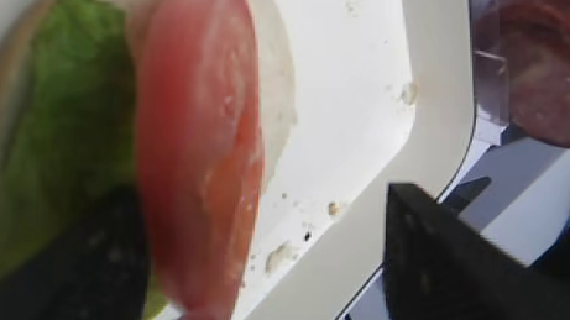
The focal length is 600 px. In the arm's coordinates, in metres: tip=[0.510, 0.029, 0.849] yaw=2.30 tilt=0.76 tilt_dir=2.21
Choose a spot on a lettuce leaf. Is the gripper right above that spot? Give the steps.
Lettuce leaf: at (69, 116)
Where the gripper would land: (147, 149)
Gap right in the picture: about -0.019 m
Gap up in the picture: about 0.017 m
Picture right, in the arm's axes = (cos(yaw), sin(yaw)) = (cos(2.30), sin(2.30)) = (-0.666, 0.746)
Picture up, in the arm's axes = (-sin(yaw), cos(yaw)) = (-0.746, -0.666)
Move = gap right * picture right + gap up * picture up = -0.019 * (-0.666, 0.746) + 0.017 * (-0.746, -0.666) = (0.000, -0.025) m
New position = tip + move = (0.510, 0.029) + (0.000, -0.025) = (0.510, 0.004) m
Length of the move = sqrt(0.000^2 + (-0.025)^2) = 0.025 m
Lined up (within 0.02 m)? 0.025 >= 0.02, so no
